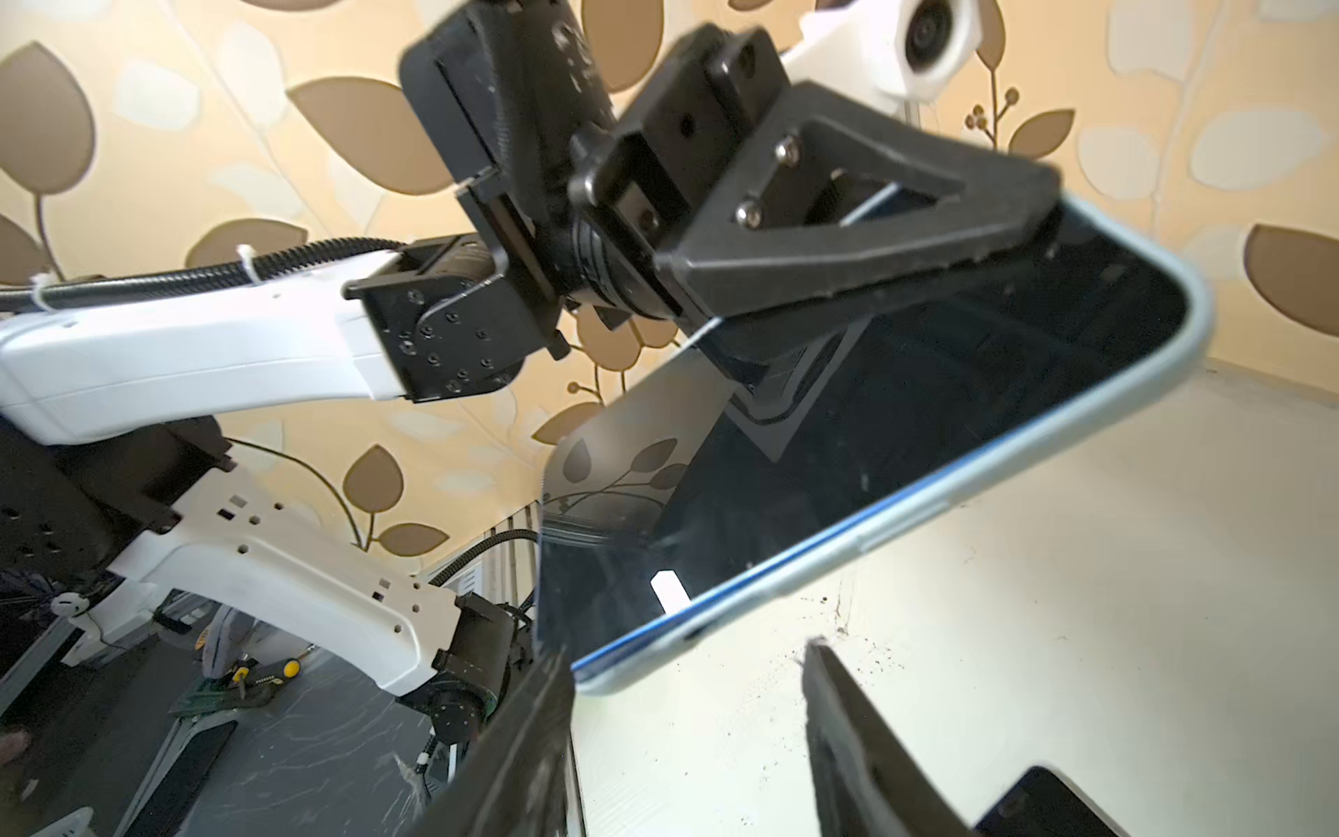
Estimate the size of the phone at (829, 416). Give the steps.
Actual span ~ 14.9 cm
Edges: (538, 574), (1150, 243)
Apparent span = sqrt((1150 - 538)**2 + (574 - 243)**2) = 696 px
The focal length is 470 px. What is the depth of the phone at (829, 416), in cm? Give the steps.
Depth = focal length * actual span / apparent span = 470 * 14.9 / 696 = 10.1 cm
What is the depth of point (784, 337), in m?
0.125
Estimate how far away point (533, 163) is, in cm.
18.0
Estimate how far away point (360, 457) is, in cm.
61.9
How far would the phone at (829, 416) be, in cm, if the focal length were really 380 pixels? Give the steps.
Depth = focal length * actual span / apparent span = 380 * 14.9 / 696 = 8.1 cm
